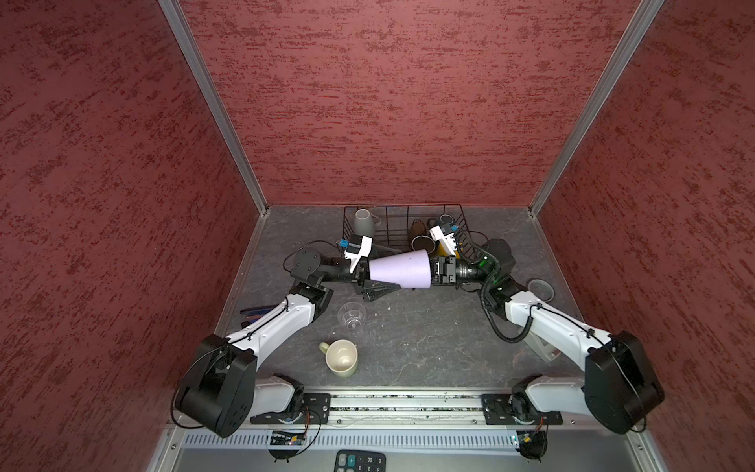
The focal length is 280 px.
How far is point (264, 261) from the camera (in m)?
1.06
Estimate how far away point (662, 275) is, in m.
0.70
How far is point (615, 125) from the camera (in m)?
0.85
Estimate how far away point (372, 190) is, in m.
1.21
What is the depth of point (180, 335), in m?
0.79
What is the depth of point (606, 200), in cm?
88.4
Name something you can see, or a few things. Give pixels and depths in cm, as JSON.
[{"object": "olive green glass cup", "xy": [417, 227], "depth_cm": 104.0}, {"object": "clear glass cup", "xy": [353, 313], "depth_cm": 88.0}, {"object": "aluminium rail frame", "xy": [437, 419], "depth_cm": 74.1}]
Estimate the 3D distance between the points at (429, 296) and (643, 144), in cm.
73.3
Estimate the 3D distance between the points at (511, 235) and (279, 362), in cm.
95.9
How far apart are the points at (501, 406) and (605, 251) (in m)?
0.56
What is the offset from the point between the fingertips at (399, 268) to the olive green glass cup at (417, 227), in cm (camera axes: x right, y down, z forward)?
8.4, -10.2, 39.6
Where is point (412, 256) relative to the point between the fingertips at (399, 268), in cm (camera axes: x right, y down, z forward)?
2.8, -2.8, -2.0
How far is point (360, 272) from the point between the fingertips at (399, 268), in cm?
9.1
